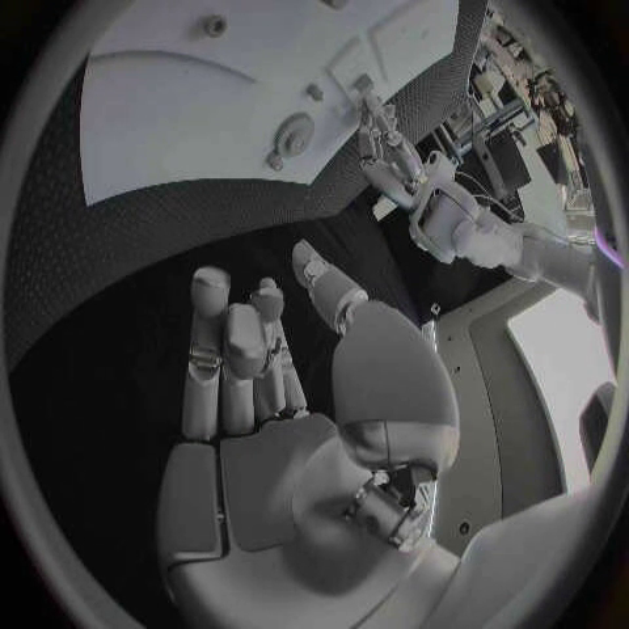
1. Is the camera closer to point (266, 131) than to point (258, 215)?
yes
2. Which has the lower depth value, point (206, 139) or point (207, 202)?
point (206, 139)
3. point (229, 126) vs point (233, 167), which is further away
point (233, 167)
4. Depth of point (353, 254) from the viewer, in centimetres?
approximately 162.6 cm
